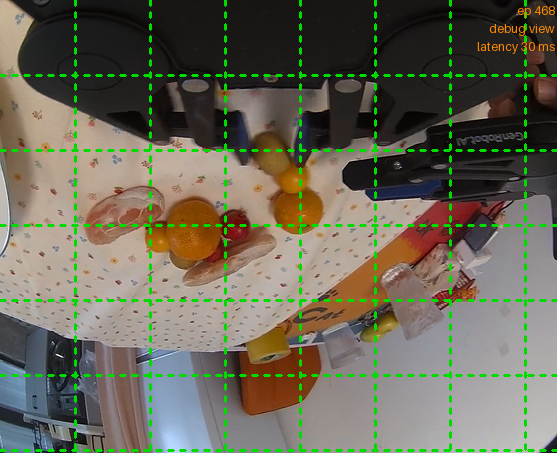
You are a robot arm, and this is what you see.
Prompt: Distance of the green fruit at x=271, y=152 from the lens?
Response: ~15.4 centimeters

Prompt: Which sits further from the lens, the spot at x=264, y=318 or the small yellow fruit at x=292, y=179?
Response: The spot at x=264, y=318

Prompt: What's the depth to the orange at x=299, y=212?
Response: ~19.5 centimeters

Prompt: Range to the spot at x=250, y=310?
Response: ~35.6 centimeters

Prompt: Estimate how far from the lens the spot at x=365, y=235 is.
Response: ~29.7 centimeters

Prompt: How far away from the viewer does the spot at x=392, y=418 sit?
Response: ~81.9 centimeters

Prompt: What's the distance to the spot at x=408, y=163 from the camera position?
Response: ~12.2 centimeters

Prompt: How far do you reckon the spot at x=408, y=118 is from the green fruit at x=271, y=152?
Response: ~9.3 centimeters

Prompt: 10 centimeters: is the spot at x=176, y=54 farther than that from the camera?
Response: No

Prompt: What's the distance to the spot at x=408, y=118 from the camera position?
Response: ~7.3 centimeters

